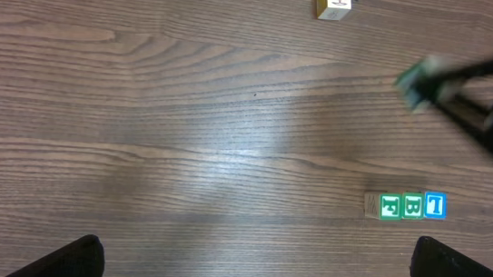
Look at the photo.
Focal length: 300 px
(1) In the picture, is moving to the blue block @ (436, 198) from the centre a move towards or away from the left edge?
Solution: away from
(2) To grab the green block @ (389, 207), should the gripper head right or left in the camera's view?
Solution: right
